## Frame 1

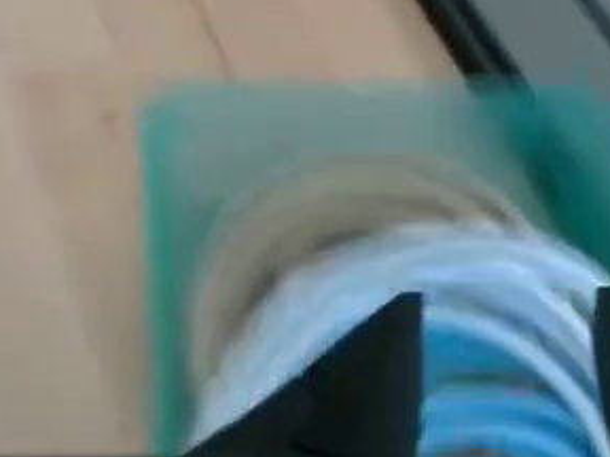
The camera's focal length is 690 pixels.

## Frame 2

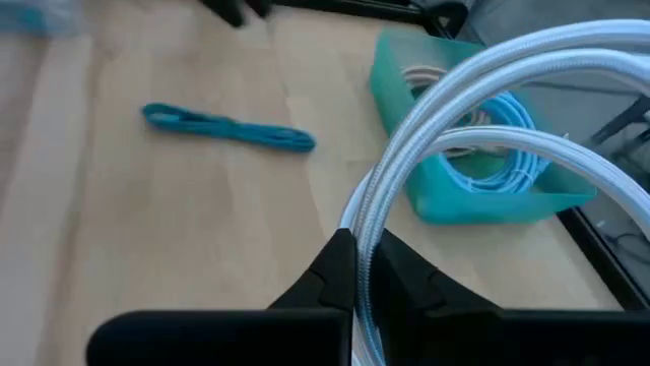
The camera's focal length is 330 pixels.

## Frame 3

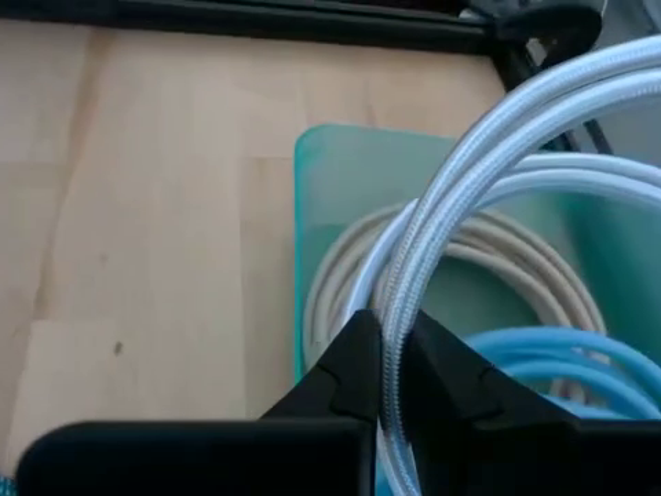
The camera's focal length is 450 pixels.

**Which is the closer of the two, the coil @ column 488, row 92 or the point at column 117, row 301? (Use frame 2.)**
the coil @ column 488, row 92

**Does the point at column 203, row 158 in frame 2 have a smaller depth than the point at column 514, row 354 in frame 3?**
nope

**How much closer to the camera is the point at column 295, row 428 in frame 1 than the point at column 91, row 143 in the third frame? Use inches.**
6.8 inches

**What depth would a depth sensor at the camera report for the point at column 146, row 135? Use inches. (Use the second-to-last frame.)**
12.0 inches

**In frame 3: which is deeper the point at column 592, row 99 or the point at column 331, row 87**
the point at column 331, row 87

